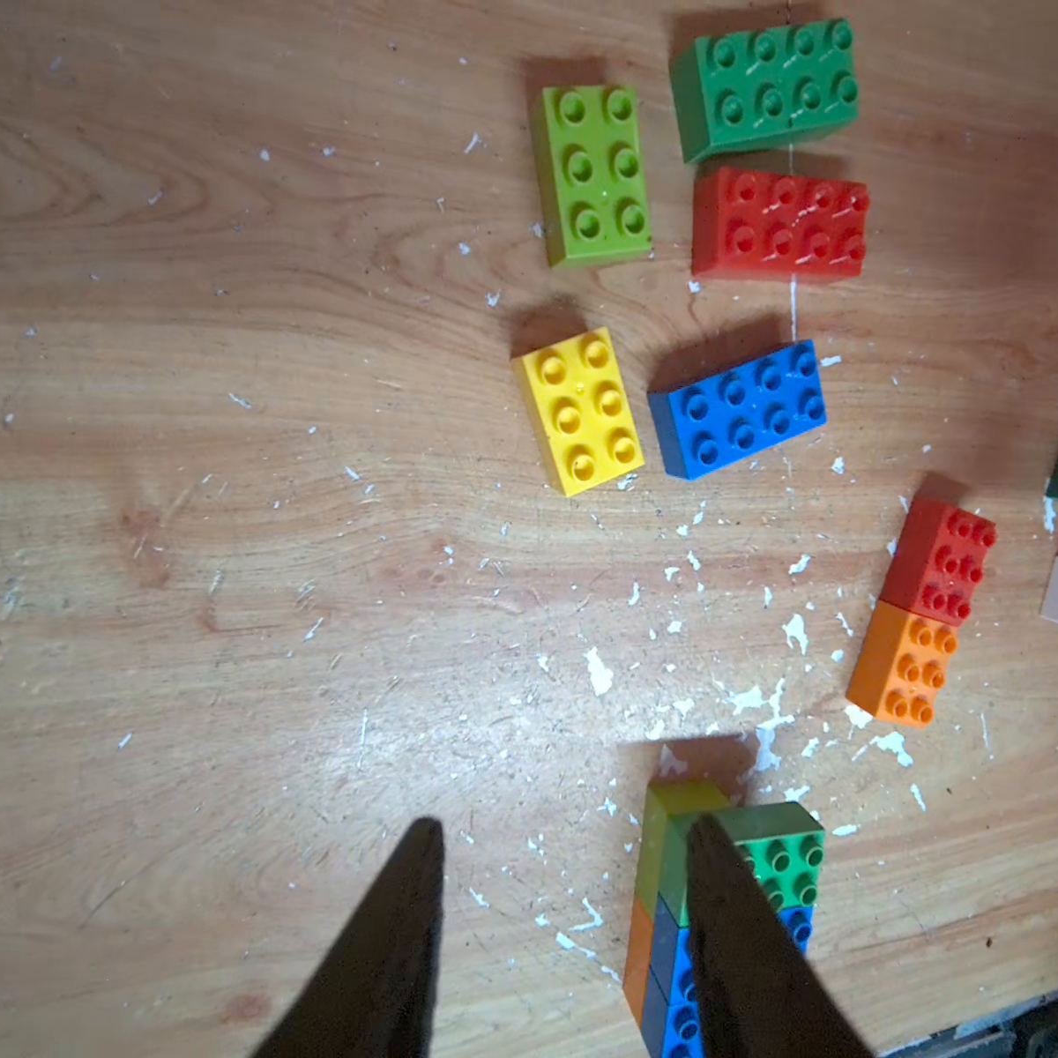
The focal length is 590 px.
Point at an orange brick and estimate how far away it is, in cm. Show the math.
Pixel: (911, 644)
Edge pixels: (884, 719), (920, 616)
Span in pixels = √((920 - 884)² + (719 - 616)²) = 109 px
Actual span ≈ 4.7 cm
Distance from the camera = focal length · actual span / span in pixels = 590 · 4.7 / 109 = 25.4 cm
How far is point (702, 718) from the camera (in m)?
0.26
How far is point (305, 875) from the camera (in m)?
0.22
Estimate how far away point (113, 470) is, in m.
0.18
